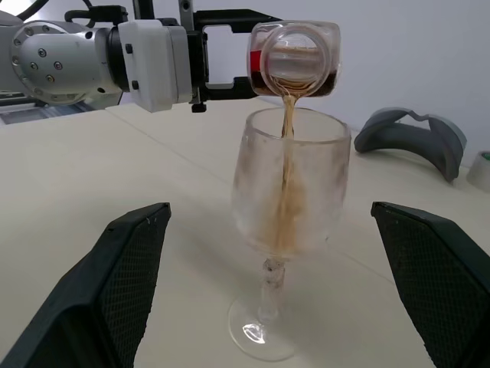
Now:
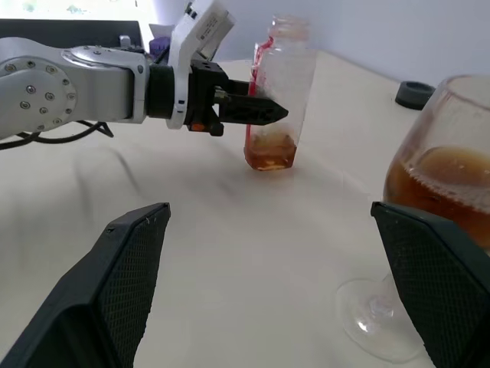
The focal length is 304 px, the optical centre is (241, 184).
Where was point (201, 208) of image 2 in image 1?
hidden
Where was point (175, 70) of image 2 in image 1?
moved
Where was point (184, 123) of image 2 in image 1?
moved
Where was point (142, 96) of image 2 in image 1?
moved
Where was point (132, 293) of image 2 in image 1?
on the gripper
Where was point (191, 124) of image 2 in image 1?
moved
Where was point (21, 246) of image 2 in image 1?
out of view
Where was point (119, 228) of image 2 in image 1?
on the gripper
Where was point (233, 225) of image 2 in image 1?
hidden
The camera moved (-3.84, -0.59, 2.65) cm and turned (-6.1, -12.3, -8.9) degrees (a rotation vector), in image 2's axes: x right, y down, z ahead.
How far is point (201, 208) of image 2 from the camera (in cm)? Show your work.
Same point in image 1: hidden, so can't triangulate
Depth by eye ~ 30.7 cm
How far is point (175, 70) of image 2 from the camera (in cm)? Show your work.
Same point in image 1: it moved, so can't triangulate
Depth by eye ~ 26.9 cm
